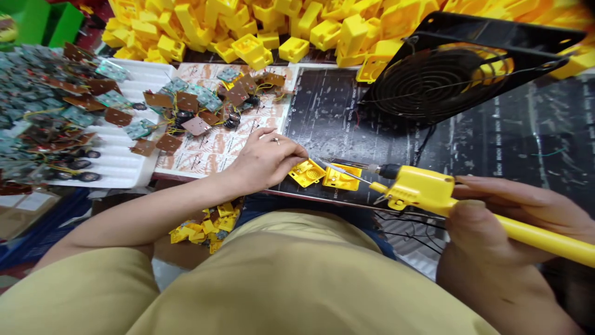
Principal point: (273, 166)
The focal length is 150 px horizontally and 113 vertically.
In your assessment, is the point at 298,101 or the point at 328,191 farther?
the point at 298,101

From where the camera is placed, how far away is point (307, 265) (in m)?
0.15

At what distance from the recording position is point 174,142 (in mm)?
271

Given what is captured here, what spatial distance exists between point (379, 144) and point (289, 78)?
0.23 metres

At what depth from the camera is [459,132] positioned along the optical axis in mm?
225

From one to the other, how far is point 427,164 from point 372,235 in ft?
0.79

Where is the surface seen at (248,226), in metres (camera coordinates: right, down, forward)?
(-0.053, 0.172, 0.319)

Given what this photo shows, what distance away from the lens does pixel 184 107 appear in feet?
0.85

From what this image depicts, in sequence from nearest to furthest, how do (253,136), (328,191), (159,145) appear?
(253,136) < (328,191) < (159,145)

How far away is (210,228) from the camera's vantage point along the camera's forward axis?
0.45 meters

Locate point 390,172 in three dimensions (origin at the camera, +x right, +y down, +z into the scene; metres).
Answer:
(0.111, 0.008, 0.140)

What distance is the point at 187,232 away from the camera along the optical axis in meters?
0.45

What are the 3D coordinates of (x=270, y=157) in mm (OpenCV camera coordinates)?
(-2, -13, 155)

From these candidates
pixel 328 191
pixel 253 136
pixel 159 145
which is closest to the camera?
pixel 253 136

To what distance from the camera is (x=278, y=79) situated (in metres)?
0.27

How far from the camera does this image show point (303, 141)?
252 millimetres

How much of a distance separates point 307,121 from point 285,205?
1.104 ft

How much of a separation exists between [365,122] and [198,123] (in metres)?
0.28

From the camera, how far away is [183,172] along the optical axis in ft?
0.88

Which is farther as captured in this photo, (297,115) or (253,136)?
(297,115)

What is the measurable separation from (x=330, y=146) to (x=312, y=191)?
99 millimetres

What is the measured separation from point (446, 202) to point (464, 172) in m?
0.17

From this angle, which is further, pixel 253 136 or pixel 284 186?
pixel 284 186
